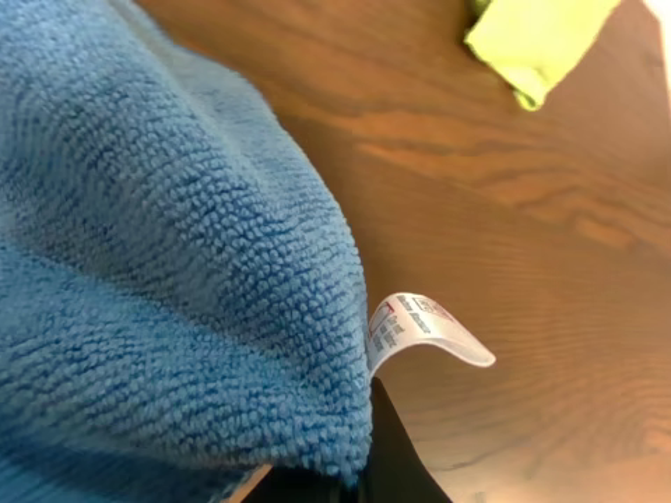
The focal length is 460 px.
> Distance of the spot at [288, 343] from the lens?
The spot at [288, 343] has a depth from the camera of 0.084 m.
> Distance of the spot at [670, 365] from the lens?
The spot at [670, 365] has a depth from the camera of 0.437 m.
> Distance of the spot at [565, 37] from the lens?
The spot at [565, 37] has a depth from the camera of 0.316 m.
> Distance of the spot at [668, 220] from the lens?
The spot at [668, 220] has a depth from the camera of 0.494 m.
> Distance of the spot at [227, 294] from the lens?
The spot at [227, 294] has a depth from the camera of 0.092 m.
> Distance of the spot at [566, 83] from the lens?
The spot at [566, 83] has a depth from the camera of 0.397 m.
